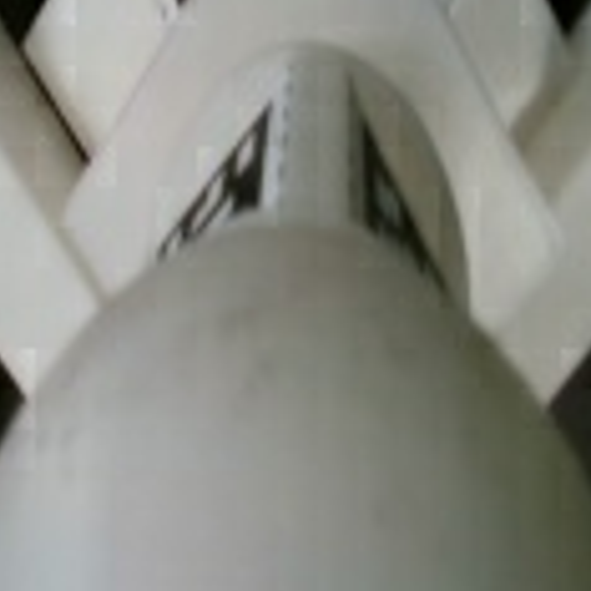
Need the farther of the point at <507, 300> and the point at <88, 27> from the camera. Format: JSON
=> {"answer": "point at <88, 27>"}
how far is it the point at <558, 53> to the point at <507, 300>
In cm, please. Format: JSON
=> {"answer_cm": 6.0}
Does the point at <411, 73> fall at a range of less than 20 centimetres from the camera? Format: JSON
=> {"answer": true}
